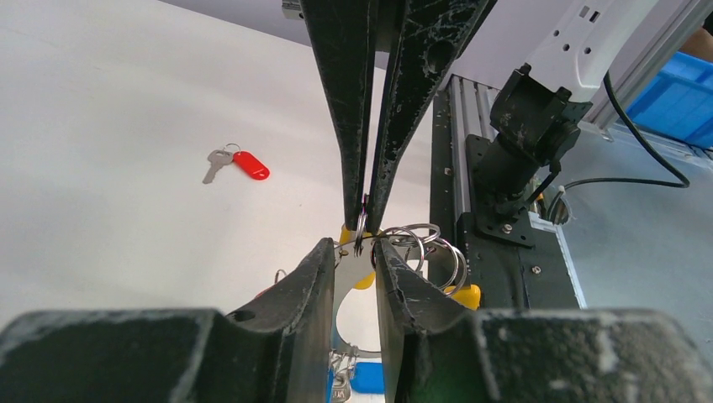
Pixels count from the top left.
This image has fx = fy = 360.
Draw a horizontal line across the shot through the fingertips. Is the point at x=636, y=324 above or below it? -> below
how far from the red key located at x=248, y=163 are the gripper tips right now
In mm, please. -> ~278 mm
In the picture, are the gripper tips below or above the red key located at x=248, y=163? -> below
